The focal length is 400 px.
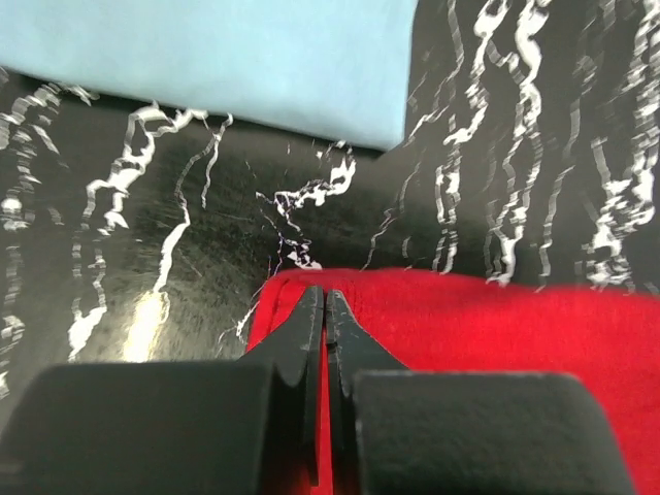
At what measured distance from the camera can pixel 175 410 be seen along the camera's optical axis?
1.32 inches

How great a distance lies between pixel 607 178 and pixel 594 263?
0.08 metres

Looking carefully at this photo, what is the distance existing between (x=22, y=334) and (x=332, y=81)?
9.75 inches

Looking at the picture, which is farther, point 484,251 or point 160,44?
point 484,251

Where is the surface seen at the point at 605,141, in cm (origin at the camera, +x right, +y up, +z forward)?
(24.6, 9.8, 35.7)

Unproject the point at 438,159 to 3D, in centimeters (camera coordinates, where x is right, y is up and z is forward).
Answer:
(8.4, 7.2, 31.3)

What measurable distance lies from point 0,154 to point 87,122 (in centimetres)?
5.2

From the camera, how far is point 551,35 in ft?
1.14

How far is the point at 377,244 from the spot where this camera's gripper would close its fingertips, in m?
0.15

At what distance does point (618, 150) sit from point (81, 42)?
426mm

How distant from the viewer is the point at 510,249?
1.069ft

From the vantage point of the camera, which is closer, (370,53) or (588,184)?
(370,53)

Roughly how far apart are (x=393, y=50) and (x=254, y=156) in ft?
0.40

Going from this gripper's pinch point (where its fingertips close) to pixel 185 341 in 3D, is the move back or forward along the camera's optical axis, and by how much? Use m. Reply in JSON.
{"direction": "forward", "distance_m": 0.111}

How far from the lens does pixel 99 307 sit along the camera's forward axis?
0.814 feet

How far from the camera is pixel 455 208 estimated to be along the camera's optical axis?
0.32m

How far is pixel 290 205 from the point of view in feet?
0.92

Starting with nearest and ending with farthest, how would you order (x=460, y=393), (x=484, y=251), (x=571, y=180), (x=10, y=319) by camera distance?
(x=460, y=393) < (x=10, y=319) < (x=484, y=251) < (x=571, y=180)

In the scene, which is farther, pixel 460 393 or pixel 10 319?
pixel 10 319

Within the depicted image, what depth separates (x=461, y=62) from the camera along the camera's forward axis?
323 millimetres

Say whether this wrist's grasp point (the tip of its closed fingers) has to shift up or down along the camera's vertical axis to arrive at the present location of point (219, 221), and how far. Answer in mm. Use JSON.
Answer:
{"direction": "up", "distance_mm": 39}

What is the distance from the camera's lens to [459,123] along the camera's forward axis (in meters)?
0.32

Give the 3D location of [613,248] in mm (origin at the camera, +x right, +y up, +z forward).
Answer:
(250, 3, 353)

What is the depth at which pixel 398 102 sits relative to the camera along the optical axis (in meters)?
0.28

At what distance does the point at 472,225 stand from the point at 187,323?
22.4cm

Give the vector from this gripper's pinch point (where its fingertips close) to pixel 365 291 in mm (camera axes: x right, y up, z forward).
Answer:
(25, -8, 123)

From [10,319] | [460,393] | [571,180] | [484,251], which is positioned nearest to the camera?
[460,393]
